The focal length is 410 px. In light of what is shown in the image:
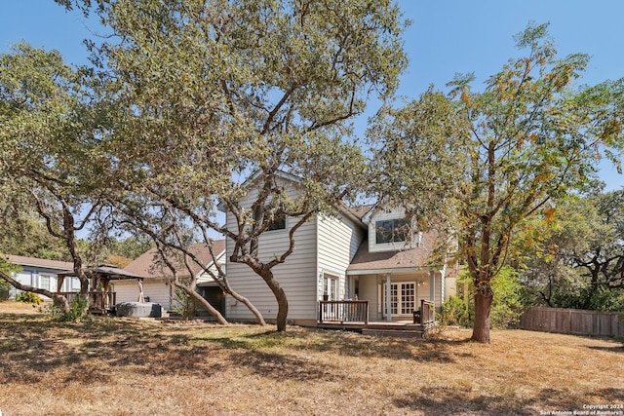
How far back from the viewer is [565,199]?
9.60 meters

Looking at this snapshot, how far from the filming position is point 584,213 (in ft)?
71.7

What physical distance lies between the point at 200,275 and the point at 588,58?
699 inches

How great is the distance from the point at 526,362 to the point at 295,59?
358 inches

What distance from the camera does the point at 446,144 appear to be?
9.72 meters

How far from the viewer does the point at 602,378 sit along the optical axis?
8.59 metres

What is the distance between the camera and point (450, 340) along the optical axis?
12844 millimetres

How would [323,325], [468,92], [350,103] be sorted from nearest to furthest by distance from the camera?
[350,103] < [468,92] < [323,325]

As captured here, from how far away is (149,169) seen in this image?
8.03 metres

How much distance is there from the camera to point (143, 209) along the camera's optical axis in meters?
11.9

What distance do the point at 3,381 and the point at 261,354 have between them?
496 cm

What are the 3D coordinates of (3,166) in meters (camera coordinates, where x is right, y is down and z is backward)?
(-5.97, -0.81, -7.87)

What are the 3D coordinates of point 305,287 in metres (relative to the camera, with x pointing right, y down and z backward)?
(-0.25, 3.19, -16.23)

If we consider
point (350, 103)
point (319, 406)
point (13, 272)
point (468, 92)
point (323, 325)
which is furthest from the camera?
point (13, 272)

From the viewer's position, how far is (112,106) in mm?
7789

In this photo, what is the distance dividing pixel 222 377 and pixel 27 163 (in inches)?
233

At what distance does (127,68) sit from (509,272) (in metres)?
15.0

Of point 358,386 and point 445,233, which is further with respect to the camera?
point 445,233

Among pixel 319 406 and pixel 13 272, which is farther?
pixel 13 272

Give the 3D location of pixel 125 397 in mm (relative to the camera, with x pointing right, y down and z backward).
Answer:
(-2796, 2832, -6090)

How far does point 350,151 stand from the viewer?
350 inches

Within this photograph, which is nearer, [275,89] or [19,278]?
[275,89]

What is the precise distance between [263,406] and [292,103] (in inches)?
273
